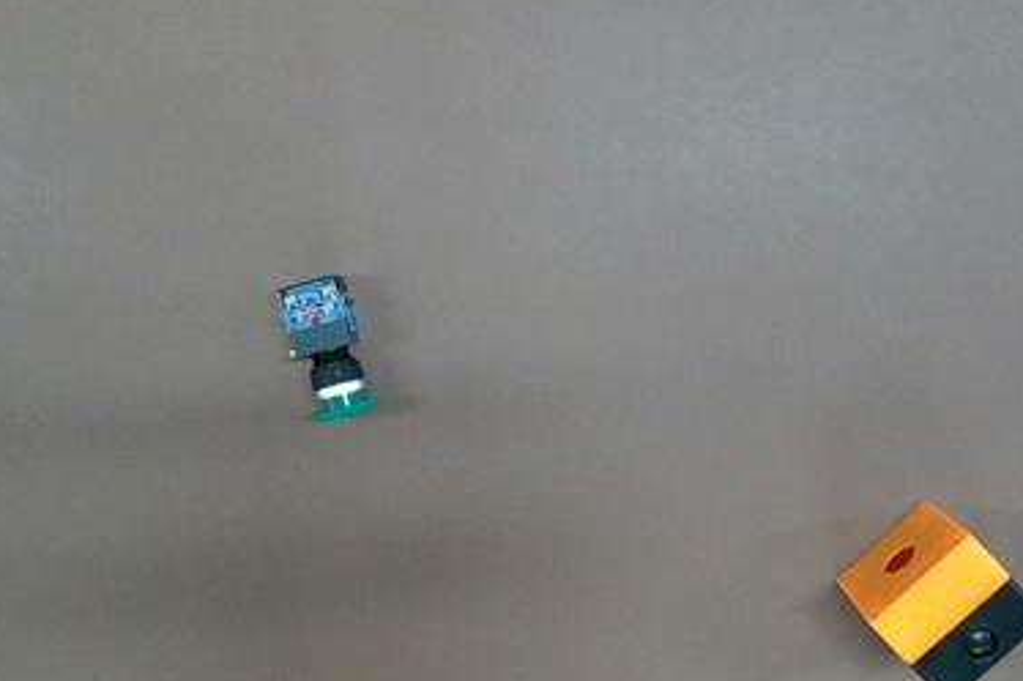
Question: Which way, right or left, should the blue-black base block @ x=1005, y=622 be shifted to be centred horizontally in the image?
Answer: Left

Question: Given a maximum jaw aperture of 4.4 cm, is the orange-and-black block @ x=939, y=597 too wide to be grasped between the jaws?
Answer: Yes

Question: In camera terms, the target is the blue-black base block @ x=1005, y=622: what left/right, up/down and forward/back move should the orange-and-black block @ x=939, y=597 make to get there?
Answer: 3.6 cm to the right, then 1.4 cm down, then 0.3 cm forward

